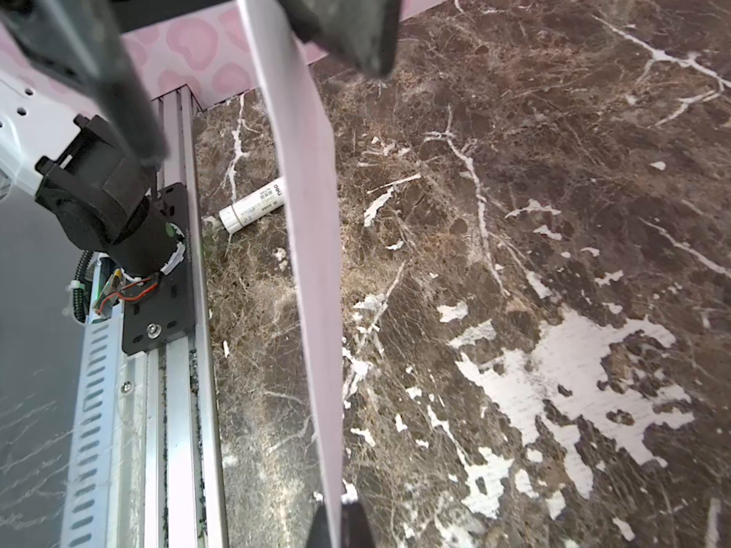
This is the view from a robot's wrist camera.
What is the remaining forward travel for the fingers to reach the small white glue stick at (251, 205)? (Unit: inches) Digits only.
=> 14.2
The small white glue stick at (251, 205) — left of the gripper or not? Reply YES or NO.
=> YES
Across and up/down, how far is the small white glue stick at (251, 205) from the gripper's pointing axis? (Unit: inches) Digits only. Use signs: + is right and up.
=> [-3.2, -3.5]
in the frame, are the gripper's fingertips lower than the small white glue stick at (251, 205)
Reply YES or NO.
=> YES
